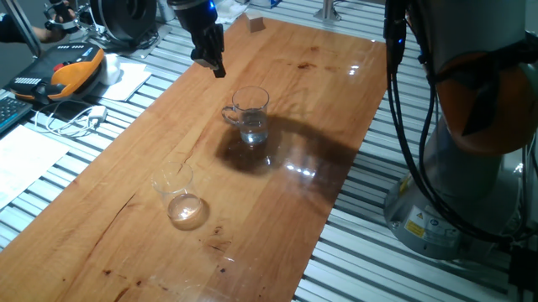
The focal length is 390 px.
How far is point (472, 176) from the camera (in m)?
0.645
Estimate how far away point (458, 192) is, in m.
0.650
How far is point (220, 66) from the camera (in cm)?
82.0
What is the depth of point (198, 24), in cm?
72.5
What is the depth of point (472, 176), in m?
0.645
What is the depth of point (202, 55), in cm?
74.4
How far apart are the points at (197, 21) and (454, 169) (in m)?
0.529
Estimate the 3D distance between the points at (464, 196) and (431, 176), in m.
0.060
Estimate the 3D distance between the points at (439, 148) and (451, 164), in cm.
3.4
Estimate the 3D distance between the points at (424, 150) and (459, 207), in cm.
11.4
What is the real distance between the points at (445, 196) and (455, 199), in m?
0.015
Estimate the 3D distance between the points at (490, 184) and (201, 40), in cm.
57.5
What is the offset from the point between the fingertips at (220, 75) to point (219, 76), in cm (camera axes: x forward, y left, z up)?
-2.0, -0.1, -0.6
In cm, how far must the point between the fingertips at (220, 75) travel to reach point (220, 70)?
2.6
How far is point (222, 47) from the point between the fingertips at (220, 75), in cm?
6.1
